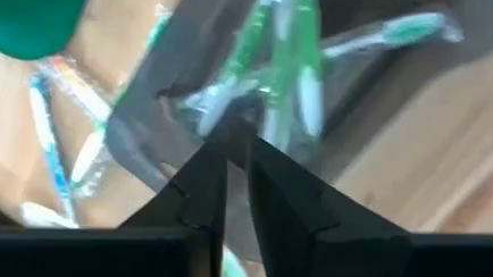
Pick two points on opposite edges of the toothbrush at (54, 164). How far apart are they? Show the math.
Real size ≈ 14.2 cm
Endpoints: (34, 75), (66, 216)
Size in the image = √((66 − 34)² + (216 − 75)²) = 145 px
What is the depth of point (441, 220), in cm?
27.0
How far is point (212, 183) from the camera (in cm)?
7.5
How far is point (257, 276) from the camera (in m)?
0.323
